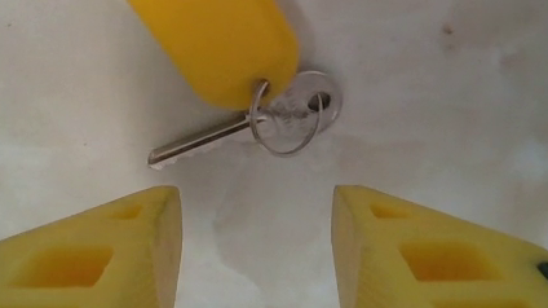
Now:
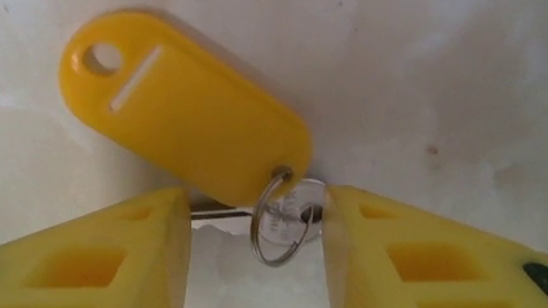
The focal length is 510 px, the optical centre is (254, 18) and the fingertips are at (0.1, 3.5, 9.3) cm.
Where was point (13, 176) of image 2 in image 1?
[48, 28]
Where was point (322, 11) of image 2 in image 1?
out of view
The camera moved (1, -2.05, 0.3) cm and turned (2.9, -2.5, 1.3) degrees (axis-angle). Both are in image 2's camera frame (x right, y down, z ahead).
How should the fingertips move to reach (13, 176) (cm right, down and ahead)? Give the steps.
Match in image 1: (48, 28)
Lens distortion: small
Corrected for the turn = (48, 28) rotated by (-2.9, 2.5, -1.3) degrees = (74, 58)
Parallax in y = 58 - 176 = -118 px
Pixels from centre = 58 - 18 = 40 px
Depth = (focal length * move down - pixels from centre * move ahead) / parallax = (510 * (-2.05) - 40 * 0.3) / (-118) = (-1045.5 - 12) / (-118) = -1057.5 / (-118) = 9.0 cm
Right of the camera = (x - centre x) * depth / focal length = (13 - 254) * 9.0 / 510 = -4.3 cm
Down from the camera = (y - centre y) * depth / focal length = (176 - 18) * 9.0 / 510 = 2.8 cm
Offset = (right, down, depth) - fingertips = (-4.3, 2.8, 9.0) - (0.1, 3.5, 9.3) = (-4.4, -0.7, -0.3) cm
Between the fingers? maybe
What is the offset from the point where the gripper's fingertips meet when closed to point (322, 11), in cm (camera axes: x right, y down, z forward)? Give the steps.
Match in image 1: out of view, so can't triangulate
Depth by eye ~ 9.0 cm
Right of the camera = (x - centre x) * depth / focal length = (322 - 254) * 9.0 / 510 = 1.2 cm
Down from the camera = (y - centre y) * depth / focal length = (11 - 18) * 9.0 / 510 = -0.1 cm
Offset = (right, down, depth) - fingertips = (1.2, -0.1, 9.0) - (0.1, 3.5, 9.3) = (1.1, -3.6, -0.3) cm
Between the fingers? no
